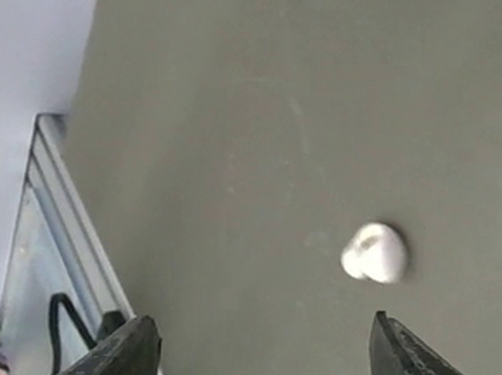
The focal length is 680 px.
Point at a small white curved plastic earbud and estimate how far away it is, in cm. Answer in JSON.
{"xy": [376, 256], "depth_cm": 26.0}
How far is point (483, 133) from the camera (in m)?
0.23
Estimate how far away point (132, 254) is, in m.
0.47
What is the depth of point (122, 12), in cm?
44.9
